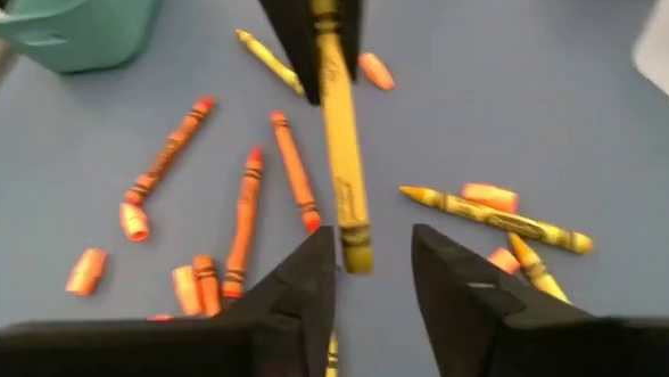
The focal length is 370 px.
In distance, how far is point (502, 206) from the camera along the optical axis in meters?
0.185

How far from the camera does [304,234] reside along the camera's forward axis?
0.671ft

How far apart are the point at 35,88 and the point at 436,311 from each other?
366mm

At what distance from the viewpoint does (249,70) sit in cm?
26.9

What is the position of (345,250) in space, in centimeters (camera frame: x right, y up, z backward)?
(0.3, -1.7, -10.5)

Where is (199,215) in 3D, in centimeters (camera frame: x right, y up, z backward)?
(-8.1, -1.6, -22.2)

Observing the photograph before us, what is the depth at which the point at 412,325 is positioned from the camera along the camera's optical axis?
17.5cm

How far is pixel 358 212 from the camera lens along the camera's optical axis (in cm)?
10.3

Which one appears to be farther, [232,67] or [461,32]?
[232,67]

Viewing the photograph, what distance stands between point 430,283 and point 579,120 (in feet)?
0.576

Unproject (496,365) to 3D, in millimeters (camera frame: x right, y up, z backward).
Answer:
(27, -30, -62)

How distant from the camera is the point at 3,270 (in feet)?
0.751

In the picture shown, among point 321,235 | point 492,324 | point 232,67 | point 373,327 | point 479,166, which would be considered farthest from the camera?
point 232,67

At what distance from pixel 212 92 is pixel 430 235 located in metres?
0.219

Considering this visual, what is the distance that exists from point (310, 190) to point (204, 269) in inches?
2.79

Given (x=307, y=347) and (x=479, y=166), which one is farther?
(x=479, y=166)

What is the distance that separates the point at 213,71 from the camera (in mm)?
275

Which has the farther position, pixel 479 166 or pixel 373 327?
pixel 479 166

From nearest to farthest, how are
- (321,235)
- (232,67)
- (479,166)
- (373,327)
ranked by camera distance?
1. (321,235)
2. (373,327)
3. (479,166)
4. (232,67)

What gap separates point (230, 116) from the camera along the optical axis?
252mm

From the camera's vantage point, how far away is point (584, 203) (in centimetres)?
18.5

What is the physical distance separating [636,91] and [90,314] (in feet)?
1.094

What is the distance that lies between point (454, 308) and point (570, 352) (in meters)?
0.031
